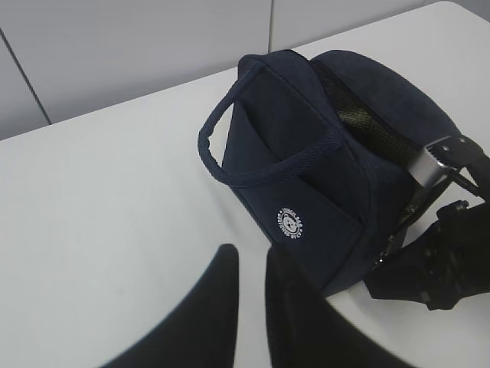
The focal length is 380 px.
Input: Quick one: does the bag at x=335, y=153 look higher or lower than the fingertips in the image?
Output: Higher
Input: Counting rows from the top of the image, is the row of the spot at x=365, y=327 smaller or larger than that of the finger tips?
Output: Larger
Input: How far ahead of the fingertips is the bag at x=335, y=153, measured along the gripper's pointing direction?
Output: 16.8 centimeters
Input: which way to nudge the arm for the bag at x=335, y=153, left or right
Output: Right
